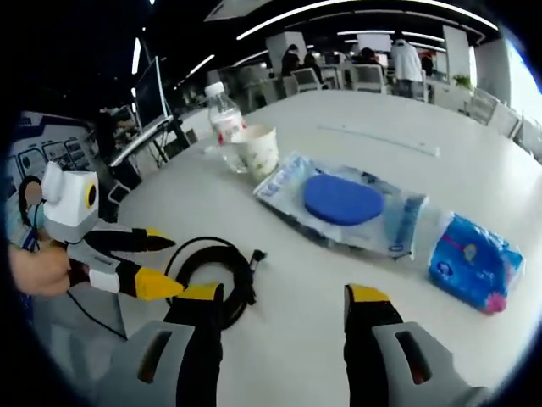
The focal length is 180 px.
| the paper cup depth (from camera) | 0.235 metres |
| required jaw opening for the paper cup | 0.058 metres |
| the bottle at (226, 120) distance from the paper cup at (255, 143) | 0.083 metres |
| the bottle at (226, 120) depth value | 0.263 metres |
